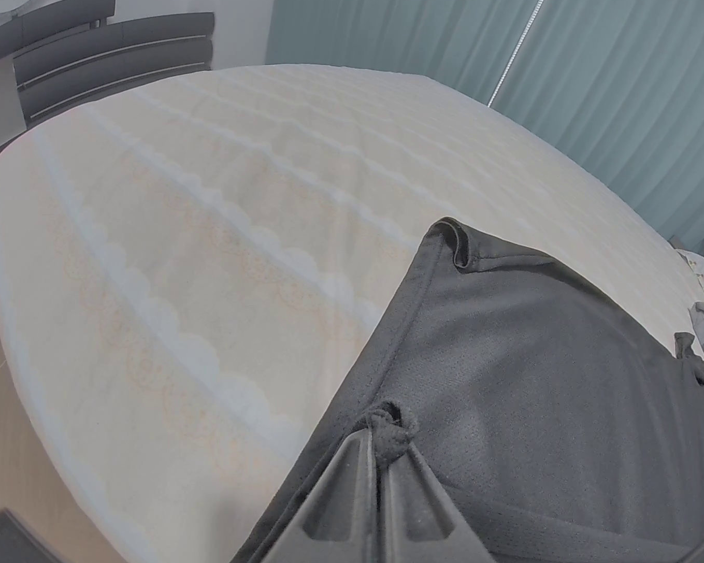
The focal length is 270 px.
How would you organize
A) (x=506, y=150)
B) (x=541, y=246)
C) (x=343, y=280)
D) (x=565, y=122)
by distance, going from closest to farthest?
(x=343, y=280), (x=541, y=246), (x=506, y=150), (x=565, y=122)

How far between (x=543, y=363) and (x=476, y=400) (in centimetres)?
6.6

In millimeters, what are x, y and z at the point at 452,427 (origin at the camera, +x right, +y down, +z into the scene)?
(44, 66, 105)

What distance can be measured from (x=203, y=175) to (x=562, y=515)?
0.318 metres

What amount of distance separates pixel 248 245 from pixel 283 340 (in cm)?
6.6

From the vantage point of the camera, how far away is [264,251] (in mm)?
157

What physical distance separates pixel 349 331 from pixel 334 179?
14.5 centimetres

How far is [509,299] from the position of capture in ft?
0.564

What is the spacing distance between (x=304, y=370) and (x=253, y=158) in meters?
0.191

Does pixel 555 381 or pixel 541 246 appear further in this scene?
pixel 541 246

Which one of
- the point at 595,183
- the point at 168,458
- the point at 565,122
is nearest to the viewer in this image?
the point at 168,458

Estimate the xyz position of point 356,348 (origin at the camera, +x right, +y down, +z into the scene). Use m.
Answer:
(0.002, 0.033, 0.130)

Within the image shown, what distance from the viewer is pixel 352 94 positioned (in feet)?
1.491

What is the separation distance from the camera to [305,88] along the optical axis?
1.364ft

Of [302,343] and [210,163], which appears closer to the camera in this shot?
[302,343]

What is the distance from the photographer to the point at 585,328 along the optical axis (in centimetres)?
17.2

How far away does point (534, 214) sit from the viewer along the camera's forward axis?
0.979ft

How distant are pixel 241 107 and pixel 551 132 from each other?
58.32 inches

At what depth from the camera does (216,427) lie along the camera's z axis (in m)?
0.094

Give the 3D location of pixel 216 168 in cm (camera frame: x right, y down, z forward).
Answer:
(-11.1, -9.3, 20.1)

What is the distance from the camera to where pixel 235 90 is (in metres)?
0.347

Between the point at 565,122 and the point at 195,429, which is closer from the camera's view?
the point at 195,429

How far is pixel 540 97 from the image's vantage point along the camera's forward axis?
998mm
